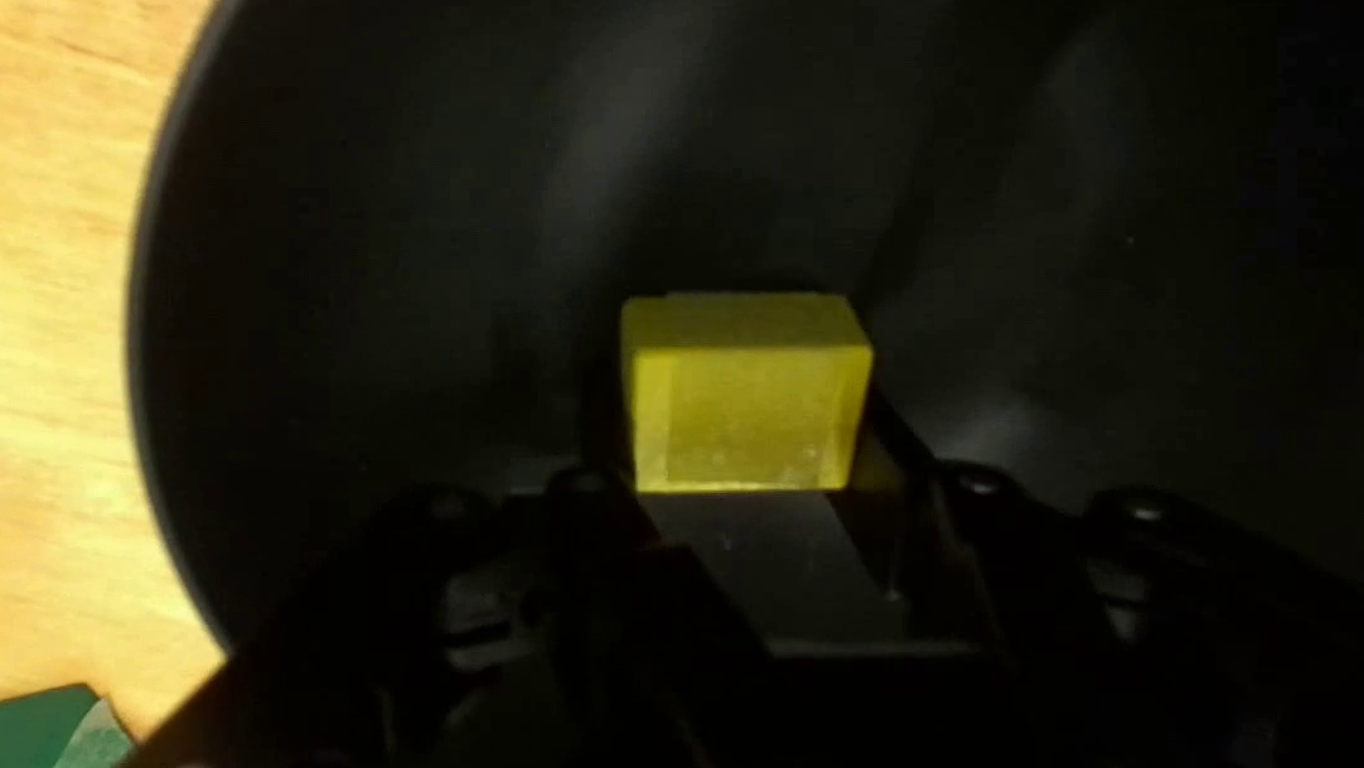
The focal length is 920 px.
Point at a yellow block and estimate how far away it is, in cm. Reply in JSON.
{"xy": [748, 363], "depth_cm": 14.6}
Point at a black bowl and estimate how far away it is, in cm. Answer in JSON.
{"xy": [994, 117], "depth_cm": 14.5}
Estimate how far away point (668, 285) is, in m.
0.161
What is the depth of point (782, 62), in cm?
14.2
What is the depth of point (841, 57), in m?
0.141
